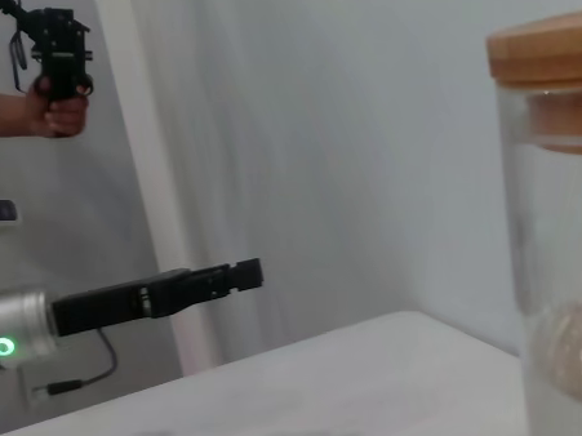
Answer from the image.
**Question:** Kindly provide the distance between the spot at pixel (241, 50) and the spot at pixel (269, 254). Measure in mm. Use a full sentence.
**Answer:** distance from the spot at pixel (241, 50) to the spot at pixel (269, 254) is roughly 348 millimeters

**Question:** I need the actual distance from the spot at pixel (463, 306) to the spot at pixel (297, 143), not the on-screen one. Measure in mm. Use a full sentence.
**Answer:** The spot at pixel (297, 143) lies at a distance from the spot at pixel (463, 306) of about 406 millimeters.

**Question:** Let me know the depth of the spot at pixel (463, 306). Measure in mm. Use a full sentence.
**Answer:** The spot at pixel (463, 306) has a depth from the camera of 844 millimeters.

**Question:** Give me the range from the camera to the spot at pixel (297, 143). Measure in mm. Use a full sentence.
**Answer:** The spot at pixel (297, 143) sits 1146 millimeters from the camera.

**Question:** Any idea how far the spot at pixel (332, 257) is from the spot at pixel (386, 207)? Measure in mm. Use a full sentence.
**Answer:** The 3D distance between the spot at pixel (332, 257) and the spot at pixel (386, 207) comes to 195 millimeters.

